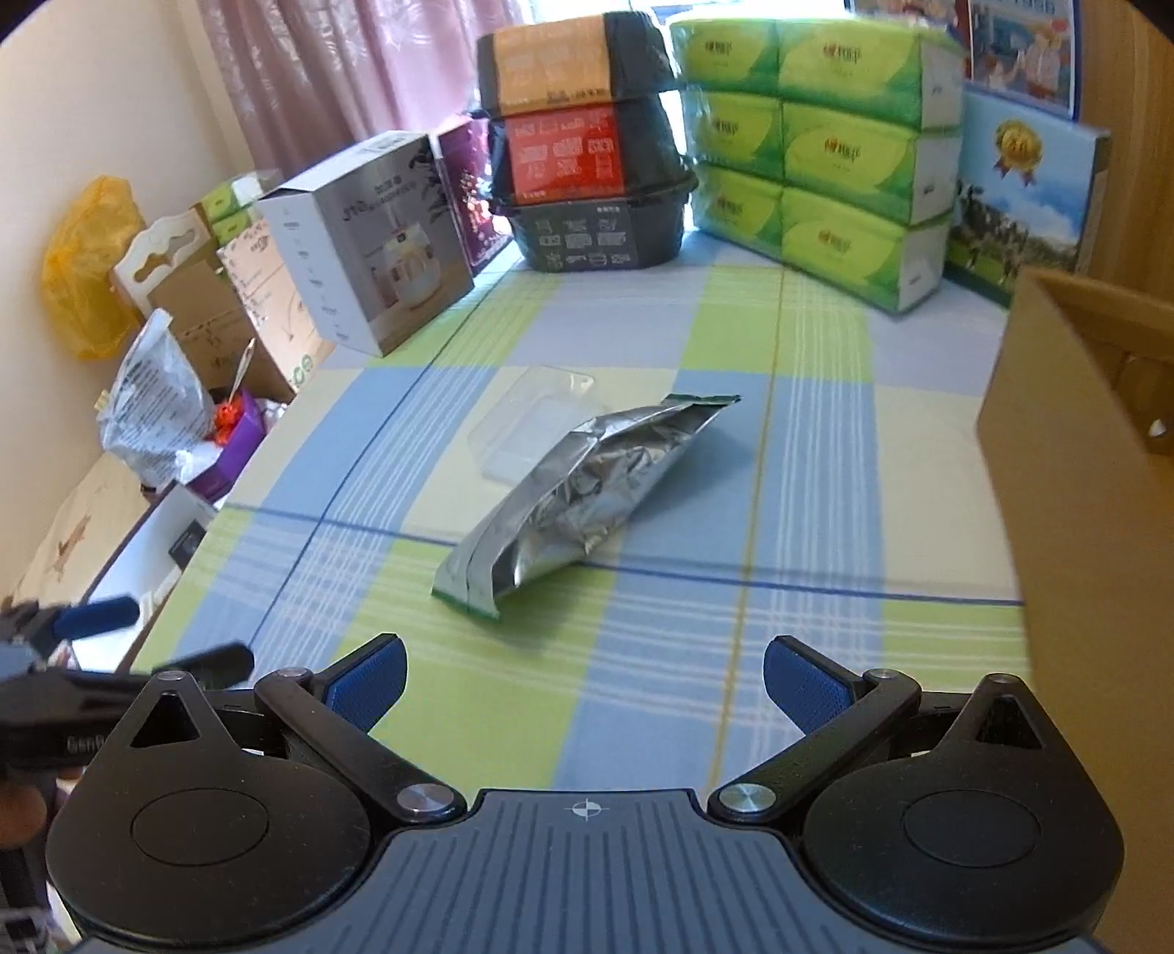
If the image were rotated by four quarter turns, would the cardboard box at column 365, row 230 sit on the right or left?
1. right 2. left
2
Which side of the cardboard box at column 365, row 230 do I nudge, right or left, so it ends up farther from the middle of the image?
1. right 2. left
1
